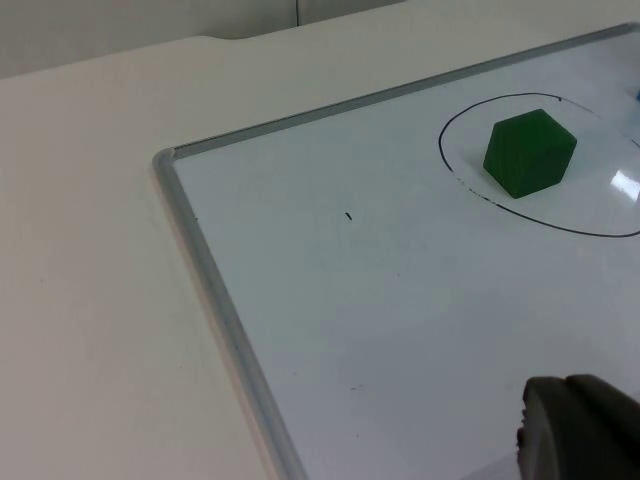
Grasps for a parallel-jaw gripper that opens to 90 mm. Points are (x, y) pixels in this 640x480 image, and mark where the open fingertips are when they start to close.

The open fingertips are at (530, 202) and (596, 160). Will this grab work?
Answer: No

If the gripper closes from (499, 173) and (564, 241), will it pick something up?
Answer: No

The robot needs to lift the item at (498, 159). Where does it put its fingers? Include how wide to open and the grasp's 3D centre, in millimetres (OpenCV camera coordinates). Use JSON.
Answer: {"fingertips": [[484, 135], [546, 193]], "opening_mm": 86, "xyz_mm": [165, -76, 535]}

